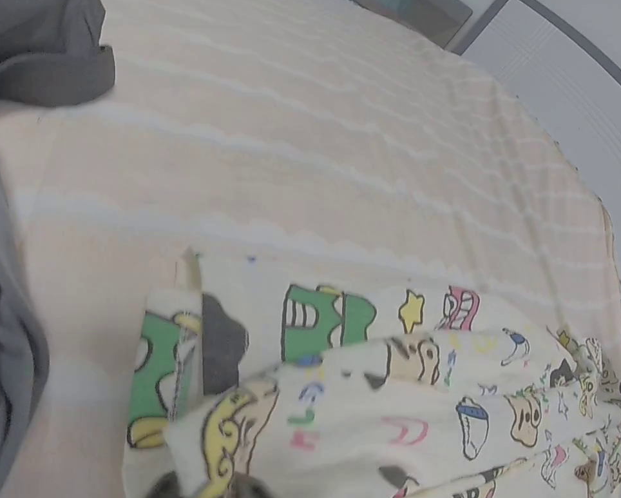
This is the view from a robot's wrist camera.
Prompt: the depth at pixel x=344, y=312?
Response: 0.136 m

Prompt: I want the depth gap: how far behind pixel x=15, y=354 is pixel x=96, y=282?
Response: 0.041 m

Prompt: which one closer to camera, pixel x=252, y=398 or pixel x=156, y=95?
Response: pixel x=252, y=398

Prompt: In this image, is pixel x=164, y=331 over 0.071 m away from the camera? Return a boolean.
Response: true

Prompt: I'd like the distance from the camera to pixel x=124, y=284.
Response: 0.115 m

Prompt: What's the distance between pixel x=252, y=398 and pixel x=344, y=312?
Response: 0.060 m

